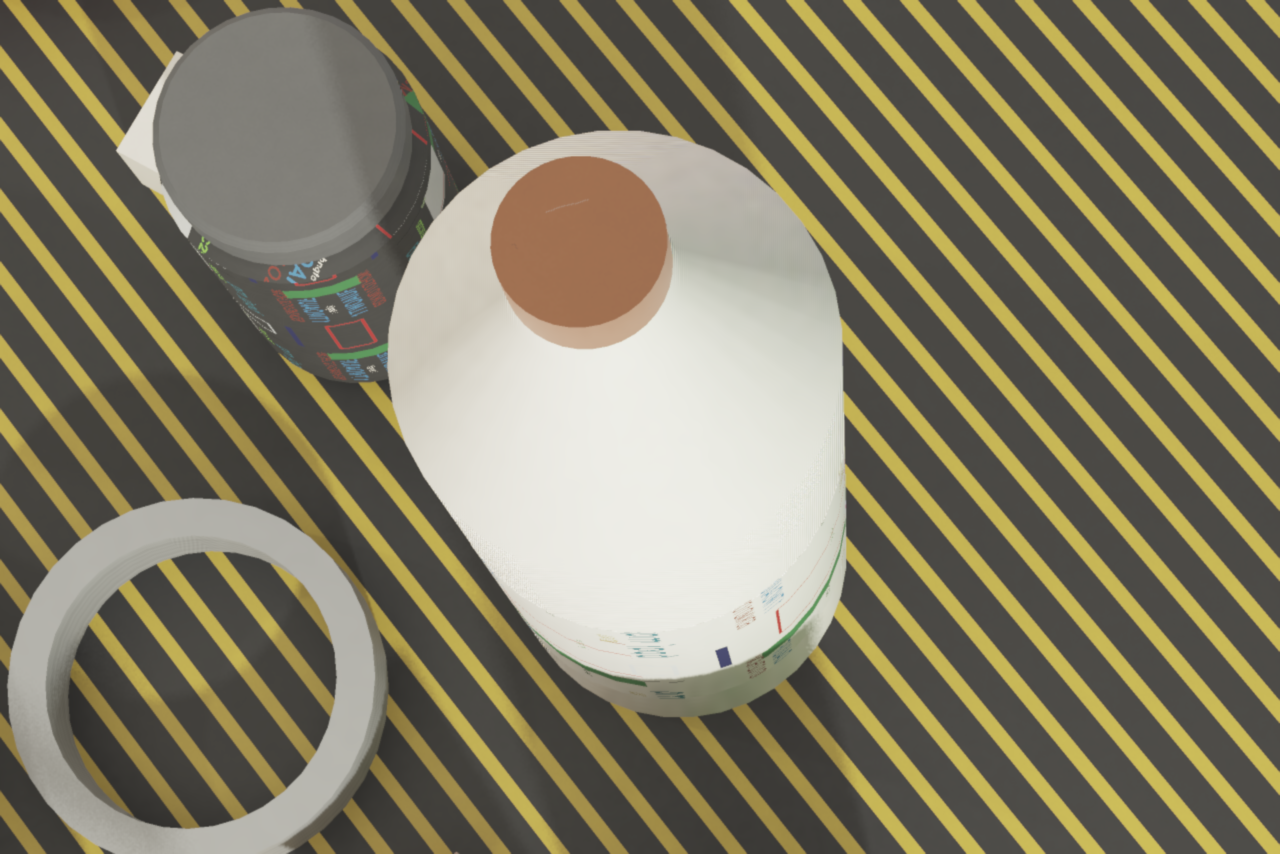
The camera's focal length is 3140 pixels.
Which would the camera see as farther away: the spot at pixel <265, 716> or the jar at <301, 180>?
The spot at pixel <265, 716>.
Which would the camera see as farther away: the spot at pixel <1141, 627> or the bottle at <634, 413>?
The spot at pixel <1141, 627>.
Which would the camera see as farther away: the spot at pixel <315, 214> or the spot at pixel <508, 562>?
The spot at pixel <315, 214>.
